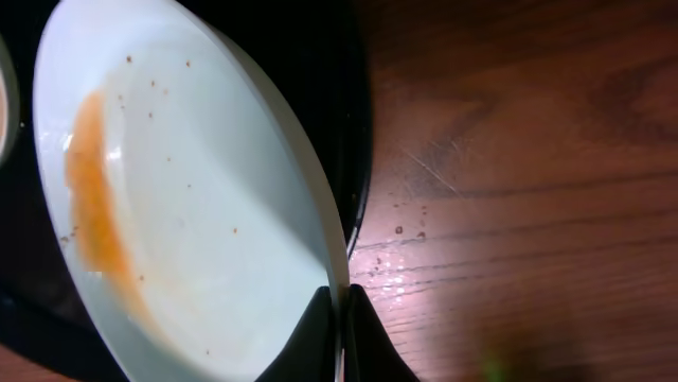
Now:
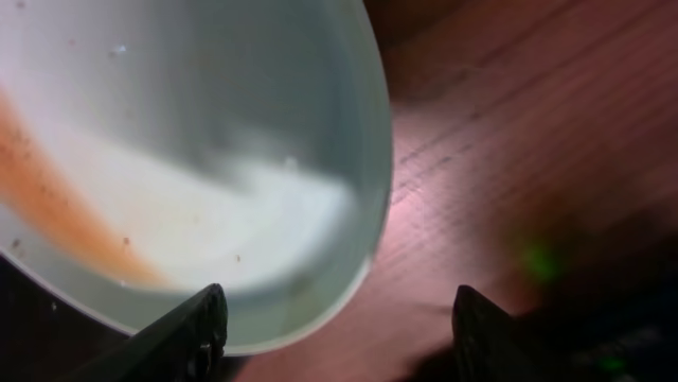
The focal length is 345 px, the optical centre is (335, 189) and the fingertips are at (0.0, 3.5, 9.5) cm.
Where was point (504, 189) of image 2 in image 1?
[493, 313]
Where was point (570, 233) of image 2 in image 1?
[526, 363]
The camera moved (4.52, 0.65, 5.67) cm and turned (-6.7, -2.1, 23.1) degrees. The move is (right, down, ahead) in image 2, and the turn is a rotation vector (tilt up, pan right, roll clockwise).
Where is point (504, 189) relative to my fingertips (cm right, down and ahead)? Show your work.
In image 1: (493, 313)
Lens distortion: small
Corrected for the turn = (493, 313) rotated by (6.7, 2.1, -23.1) degrees = (533, 199)
Disparity in x = 533 - 504 = 29 px
Pixels from centre = 533 - 335 = 198 px
Depth = (focal length * move right - pixels from centre * move ahead) / disparity = (345 * 4.52 - 198 * 5.67) / 29 = (1559.4 - 1122.66) / 29 = 436.74 / 29 = 15.1 cm
Right of the camera = (x - centre x) * depth / focal length = (504 - 335) * 15.1 / 345 = 7.4 cm
Down from the camera = (y - centre y) * depth / focal length = (189 - 189) * 15.1 / 345 = 0.0 cm
Offset = (right, down, depth) - fingertips = (7.4, 0.0, 15.1) - (0.0, 3.5, 9.5) = (7.4, -3.5, 5.6) cm
Between the fingers? no
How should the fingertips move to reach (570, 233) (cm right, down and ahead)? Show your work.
In image 1: (526, 363)
Lens distortion: small, but there's too little parallax to triangulate reliably
Depth by eye: about 15.4 cm
Right of the camera = (x - centre x) * depth / focal length = (570 - 335) * 15.4 / 345 = 10.5 cm
Down from the camera = (y - centre y) * depth / focal length = (233 - 189) * 15.4 / 345 = 2.0 cm
Offset = (right, down, depth) - fingertips = (10.5, 2.0, 15.4) - (0.0, 3.5, 9.5) = (10.5, -1.5, 5.9) cm
Between the fingers? no
